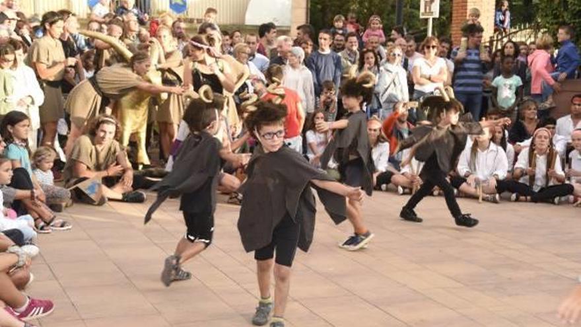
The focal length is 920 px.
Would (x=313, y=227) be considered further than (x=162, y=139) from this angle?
No

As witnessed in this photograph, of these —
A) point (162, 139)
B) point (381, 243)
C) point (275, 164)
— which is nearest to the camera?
point (275, 164)

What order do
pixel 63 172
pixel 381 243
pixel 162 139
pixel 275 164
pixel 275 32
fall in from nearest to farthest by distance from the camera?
pixel 275 164 → pixel 381 243 → pixel 63 172 → pixel 162 139 → pixel 275 32

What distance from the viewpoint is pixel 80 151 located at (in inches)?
389

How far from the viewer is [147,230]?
29.0 feet

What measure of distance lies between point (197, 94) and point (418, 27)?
1819 cm

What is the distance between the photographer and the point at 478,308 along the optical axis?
658 centimetres

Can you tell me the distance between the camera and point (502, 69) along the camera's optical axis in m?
13.5

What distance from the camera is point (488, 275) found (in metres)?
7.53

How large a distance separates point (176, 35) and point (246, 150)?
368 centimetres

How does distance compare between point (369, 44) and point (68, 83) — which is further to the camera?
point (369, 44)

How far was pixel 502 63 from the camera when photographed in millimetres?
13484

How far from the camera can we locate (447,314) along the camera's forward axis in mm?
6406

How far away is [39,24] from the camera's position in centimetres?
1367

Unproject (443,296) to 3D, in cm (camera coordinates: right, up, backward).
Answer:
(114, -99, -684)

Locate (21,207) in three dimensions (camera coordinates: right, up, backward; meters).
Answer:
(-2.48, -0.41, -8.43)

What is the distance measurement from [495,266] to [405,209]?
6.45 feet

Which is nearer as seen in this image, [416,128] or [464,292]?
[464,292]

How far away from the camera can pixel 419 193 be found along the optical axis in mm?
9656

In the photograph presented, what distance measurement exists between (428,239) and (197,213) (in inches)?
111

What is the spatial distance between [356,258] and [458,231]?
5.56ft

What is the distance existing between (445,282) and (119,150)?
4381mm

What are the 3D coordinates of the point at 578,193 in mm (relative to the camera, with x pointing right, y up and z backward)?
(3417, -353, -10891)
